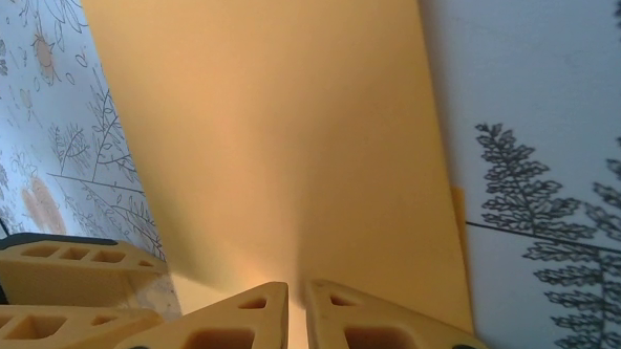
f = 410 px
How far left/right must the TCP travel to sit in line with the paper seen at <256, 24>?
left: 8 millimetres
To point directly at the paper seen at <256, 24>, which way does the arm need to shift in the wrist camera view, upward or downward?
up
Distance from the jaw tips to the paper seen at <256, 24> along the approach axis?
8 millimetres
